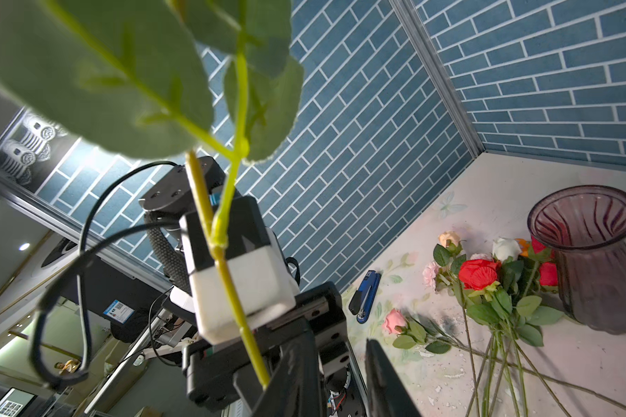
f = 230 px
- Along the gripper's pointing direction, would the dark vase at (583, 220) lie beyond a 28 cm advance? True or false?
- false
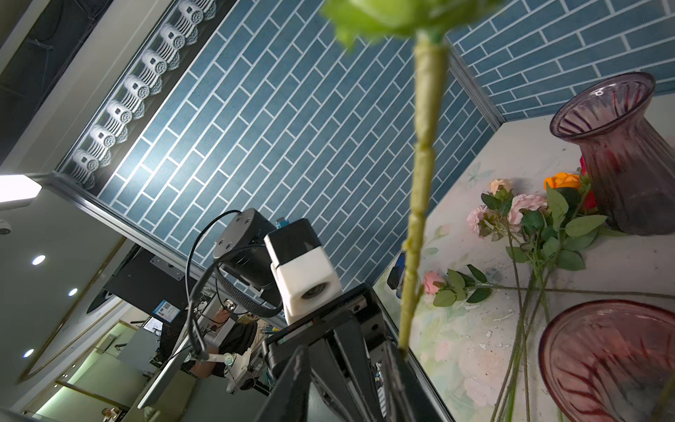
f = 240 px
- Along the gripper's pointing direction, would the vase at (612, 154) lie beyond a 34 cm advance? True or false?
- false
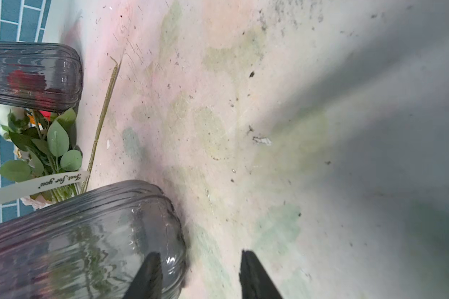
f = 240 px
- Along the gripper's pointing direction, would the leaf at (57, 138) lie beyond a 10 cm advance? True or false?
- true
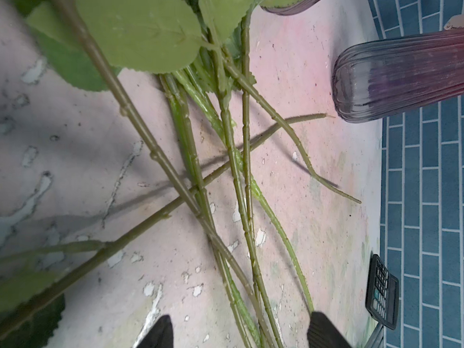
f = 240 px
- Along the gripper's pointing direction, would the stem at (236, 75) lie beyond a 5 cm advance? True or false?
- true
